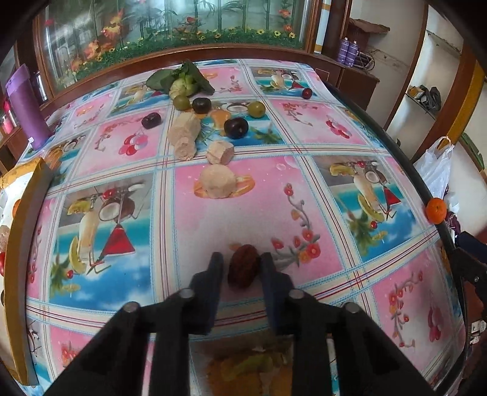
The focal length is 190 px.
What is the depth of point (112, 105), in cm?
27.0
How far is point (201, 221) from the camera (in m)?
0.143
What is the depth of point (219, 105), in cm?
24.9
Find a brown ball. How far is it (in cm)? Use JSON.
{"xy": [244, 268], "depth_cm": 11.4}
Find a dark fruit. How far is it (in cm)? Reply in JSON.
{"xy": [236, 128], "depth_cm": 18.8}
